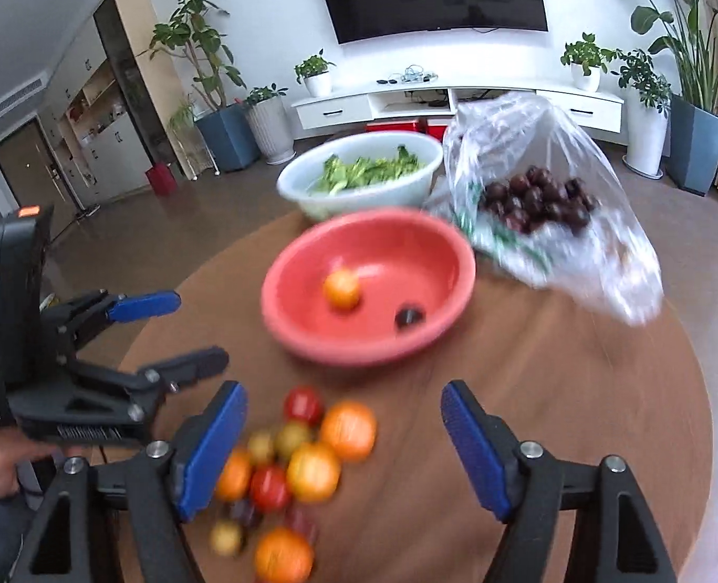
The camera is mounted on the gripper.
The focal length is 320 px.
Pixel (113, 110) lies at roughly 2.31 meters from the camera.
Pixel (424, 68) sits 1.70 meters from the camera.
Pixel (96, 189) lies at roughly 3.31 meters from the camera.
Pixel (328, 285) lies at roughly 0.32 meters from the camera.
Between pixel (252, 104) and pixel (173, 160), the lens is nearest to pixel (252, 104).
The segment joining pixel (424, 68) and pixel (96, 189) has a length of 4.49 meters.
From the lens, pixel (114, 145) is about 2.64 meters away.
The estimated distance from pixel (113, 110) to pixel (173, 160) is 1.13 meters.
